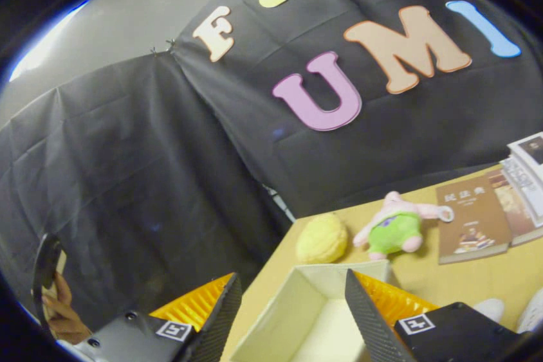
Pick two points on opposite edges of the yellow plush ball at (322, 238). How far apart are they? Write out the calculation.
Real span ≈ 14.6 cm
Endpoints: (297, 239), (348, 237)
Span in pixels = √((348 - 297)² + (239 - 237)²) = 51 px
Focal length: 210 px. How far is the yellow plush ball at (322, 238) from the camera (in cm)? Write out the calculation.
Distance = focal length · real span / span in pixels = 210 · 14.6 / 51 = 60.1 cm
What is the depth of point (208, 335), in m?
0.068
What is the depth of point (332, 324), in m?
0.357
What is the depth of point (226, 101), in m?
0.899
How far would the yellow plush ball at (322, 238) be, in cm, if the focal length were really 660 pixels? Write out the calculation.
Distance = focal length · real span / span in pixels = 660 · 14.6 / 51 = 188.9 cm
